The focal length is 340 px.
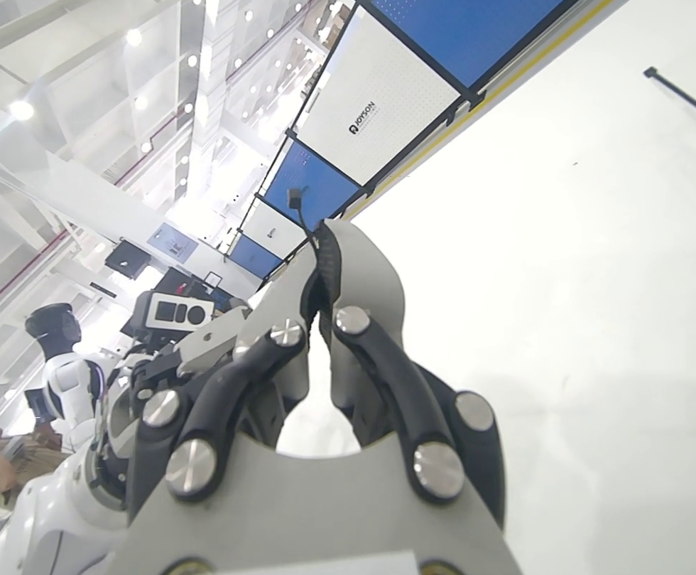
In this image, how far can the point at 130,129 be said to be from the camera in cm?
648.2

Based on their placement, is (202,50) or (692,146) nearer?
(692,146)

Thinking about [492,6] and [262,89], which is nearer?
[492,6]

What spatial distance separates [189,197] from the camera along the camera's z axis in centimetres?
734.0

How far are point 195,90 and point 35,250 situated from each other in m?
5.368

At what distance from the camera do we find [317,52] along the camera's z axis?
7.254 meters

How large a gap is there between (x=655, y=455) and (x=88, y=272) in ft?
31.068

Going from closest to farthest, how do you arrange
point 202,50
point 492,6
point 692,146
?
point 692,146, point 492,6, point 202,50

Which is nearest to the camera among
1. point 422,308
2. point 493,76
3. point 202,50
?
point 422,308

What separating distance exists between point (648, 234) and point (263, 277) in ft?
17.170

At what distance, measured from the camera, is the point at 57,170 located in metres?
4.738

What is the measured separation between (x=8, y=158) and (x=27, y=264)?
3667mm

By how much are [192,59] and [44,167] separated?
402.5 centimetres

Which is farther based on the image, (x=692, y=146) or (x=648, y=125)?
(x=648, y=125)

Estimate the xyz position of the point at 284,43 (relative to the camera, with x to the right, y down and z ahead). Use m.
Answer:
(-1.538, -6.135, 7.120)

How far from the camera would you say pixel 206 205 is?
7.426 meters

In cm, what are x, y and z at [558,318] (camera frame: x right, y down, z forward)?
(12.6, 1.5, 20.3)

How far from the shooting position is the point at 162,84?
20.730 ft

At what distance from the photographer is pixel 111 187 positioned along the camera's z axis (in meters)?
4.974

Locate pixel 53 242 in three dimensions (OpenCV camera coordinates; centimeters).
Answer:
(-682.8, -108.5, 682.3)

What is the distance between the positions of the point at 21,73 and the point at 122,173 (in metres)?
2.641

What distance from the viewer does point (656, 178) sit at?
19.5cm

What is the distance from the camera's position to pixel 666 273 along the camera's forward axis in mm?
167
